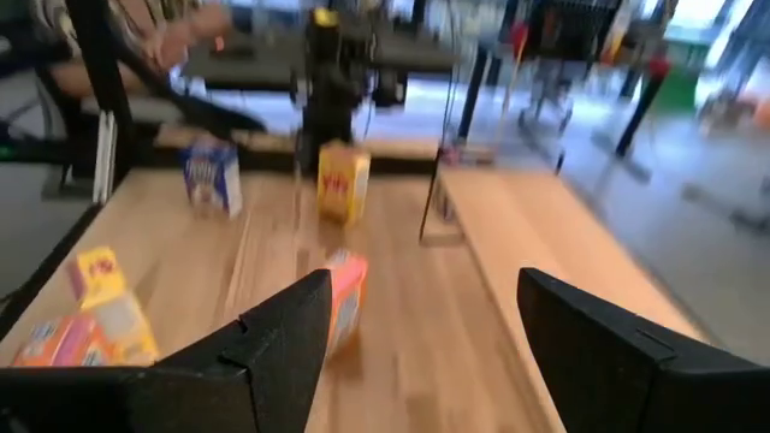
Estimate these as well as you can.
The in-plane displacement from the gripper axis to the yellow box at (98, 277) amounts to 289 millimetres left and 127 millimetres down.
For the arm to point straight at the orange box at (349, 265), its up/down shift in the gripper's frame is 144 millimetres down.
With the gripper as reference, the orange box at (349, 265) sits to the left.
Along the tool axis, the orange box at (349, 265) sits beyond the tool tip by 283 millimetres.
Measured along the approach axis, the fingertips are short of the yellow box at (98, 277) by 225 millimetres.
